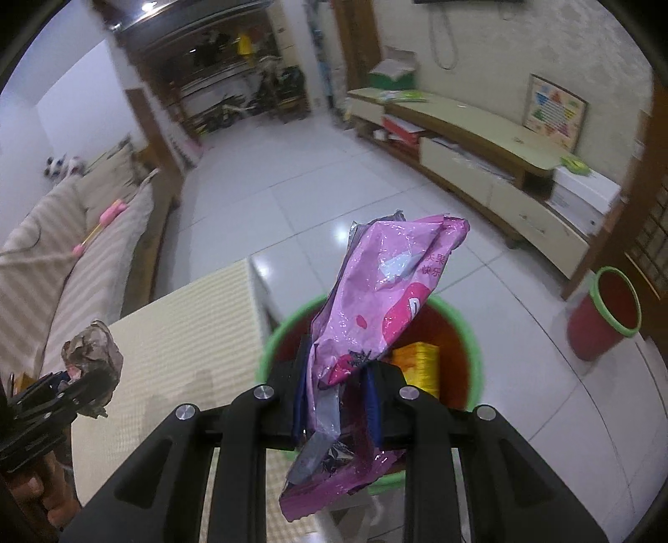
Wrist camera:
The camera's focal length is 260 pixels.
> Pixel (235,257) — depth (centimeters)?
That's 118 cm.
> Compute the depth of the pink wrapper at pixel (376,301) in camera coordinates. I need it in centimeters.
I'd say 11 cm.
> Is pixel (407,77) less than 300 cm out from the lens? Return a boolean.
true
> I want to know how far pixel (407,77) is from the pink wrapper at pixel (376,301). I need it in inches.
Around 76 in, point to point.
